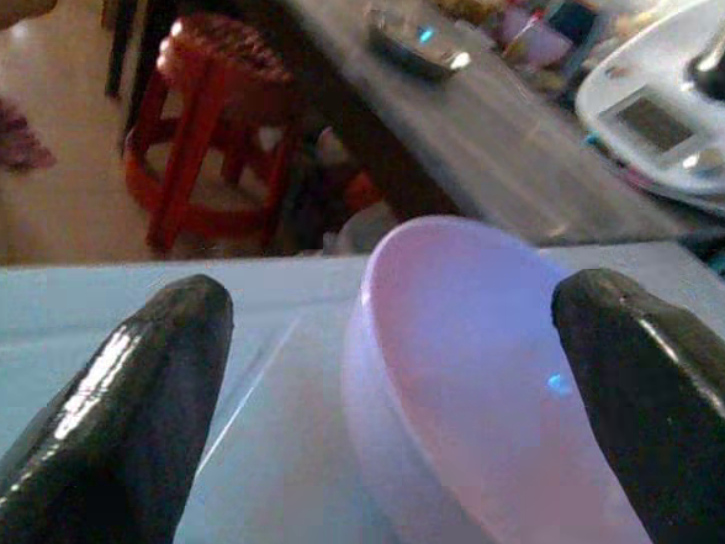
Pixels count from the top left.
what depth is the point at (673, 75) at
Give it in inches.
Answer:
Roughly 25.6 inches from the viewpoint.
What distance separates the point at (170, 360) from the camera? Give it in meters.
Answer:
Close to 0.070 meters.
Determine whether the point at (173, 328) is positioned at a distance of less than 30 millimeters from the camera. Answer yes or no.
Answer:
No.
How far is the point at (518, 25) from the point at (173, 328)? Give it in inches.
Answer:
I get 37.1 inches.
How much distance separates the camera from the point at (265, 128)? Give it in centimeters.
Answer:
95.6 centimeters, roughly.
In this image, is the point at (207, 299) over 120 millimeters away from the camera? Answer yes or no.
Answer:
No.
